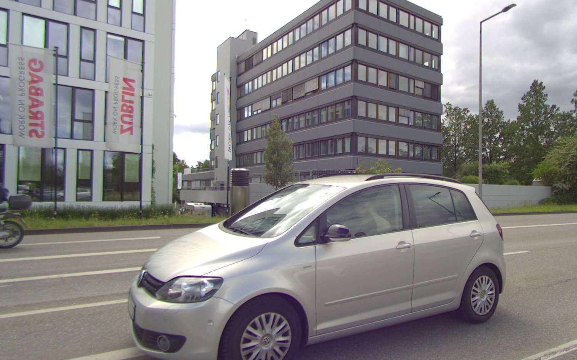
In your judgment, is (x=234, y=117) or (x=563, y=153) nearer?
(x=563, y=153)

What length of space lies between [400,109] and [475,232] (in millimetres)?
36850

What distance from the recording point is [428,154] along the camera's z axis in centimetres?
4102

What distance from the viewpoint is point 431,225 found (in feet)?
12.3

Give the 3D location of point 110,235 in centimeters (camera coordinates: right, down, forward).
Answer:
(-428, 129, 948)

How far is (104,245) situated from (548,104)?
61.4 metres

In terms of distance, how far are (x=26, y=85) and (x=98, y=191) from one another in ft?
27.5

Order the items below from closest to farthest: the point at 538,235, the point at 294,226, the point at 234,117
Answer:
the point at 294,226 → the point at 538,235 → the point at 234,117

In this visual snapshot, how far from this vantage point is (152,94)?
31123mm

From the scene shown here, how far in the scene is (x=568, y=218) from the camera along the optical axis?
51.8 ft

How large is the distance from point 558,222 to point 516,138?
147 ft

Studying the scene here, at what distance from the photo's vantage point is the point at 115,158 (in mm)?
29150

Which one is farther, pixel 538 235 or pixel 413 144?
pixel 413 144

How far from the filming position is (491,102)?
61.2 m

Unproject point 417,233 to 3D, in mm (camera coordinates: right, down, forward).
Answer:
(1260, 505, 3587)

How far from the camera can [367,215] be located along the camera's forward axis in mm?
3758

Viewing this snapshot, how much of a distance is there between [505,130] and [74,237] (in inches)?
2396

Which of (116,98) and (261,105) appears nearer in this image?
(116,98)

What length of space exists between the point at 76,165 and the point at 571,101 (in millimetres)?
55691

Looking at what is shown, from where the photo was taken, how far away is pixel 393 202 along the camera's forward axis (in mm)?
3517

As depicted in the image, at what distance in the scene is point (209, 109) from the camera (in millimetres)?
67078

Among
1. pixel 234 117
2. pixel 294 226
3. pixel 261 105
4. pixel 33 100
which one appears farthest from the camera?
pixel 234 117

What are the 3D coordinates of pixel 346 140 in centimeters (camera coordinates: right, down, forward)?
(564, -373, 3617)
